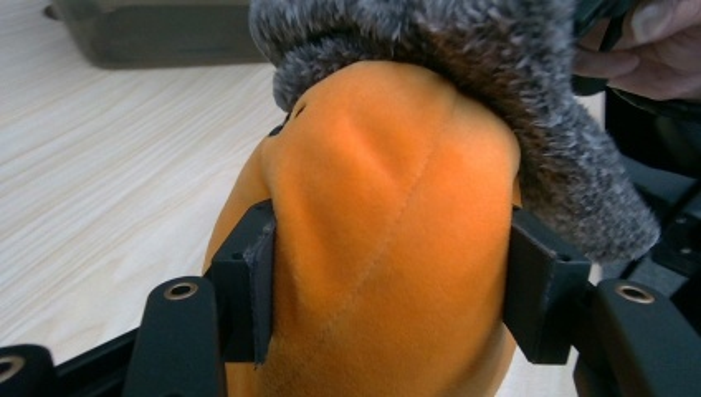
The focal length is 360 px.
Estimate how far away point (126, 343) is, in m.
0.064
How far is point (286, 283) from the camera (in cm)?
8.0
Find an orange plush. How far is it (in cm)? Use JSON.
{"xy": [386, 169], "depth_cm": 7.7}
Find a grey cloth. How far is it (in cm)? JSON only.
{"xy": [495, 43], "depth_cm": 8.9}
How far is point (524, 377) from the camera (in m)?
0.184
